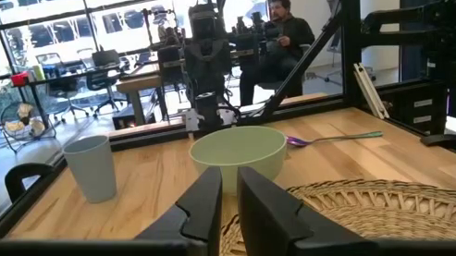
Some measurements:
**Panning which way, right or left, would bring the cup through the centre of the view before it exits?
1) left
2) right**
1

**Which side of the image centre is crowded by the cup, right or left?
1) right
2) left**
2

